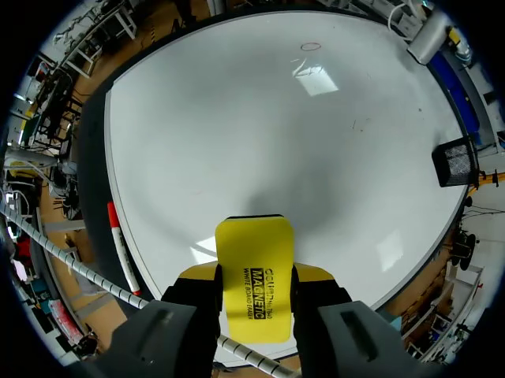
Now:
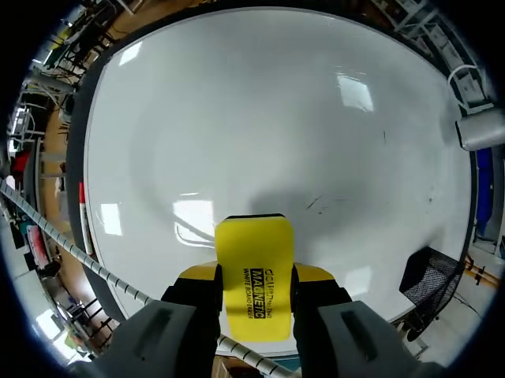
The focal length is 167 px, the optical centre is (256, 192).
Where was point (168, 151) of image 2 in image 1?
[227, 120]
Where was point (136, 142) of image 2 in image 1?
[185, 127]
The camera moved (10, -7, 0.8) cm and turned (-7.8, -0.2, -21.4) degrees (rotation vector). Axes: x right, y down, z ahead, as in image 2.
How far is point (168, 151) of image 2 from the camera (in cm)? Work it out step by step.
Same point in image 1: (227, 120)
Lens distortion: too large to triangulate
Depth ≈ 16.0 cm
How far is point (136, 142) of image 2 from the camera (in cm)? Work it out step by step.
Same point in image 1: (185, 127)
Lens distortion: too large to triangulate
Depth ≈ 16.0 cm
